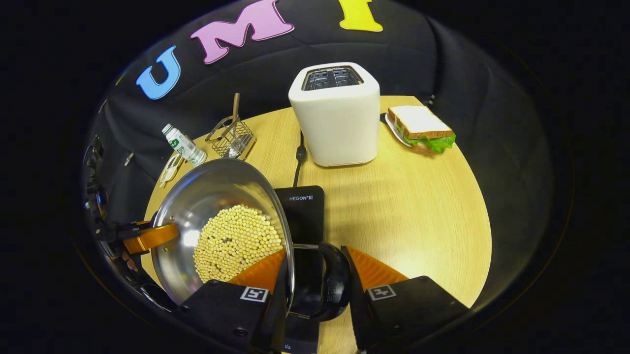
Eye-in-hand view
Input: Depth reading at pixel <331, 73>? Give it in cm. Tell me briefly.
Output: Roughly 22.5 centimetres from the viewpoint.
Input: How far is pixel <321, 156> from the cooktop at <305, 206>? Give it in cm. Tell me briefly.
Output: The distance is about 10.4 centimetres.
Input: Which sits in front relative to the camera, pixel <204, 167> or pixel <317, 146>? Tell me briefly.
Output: Pixel <204, 167>, I think.
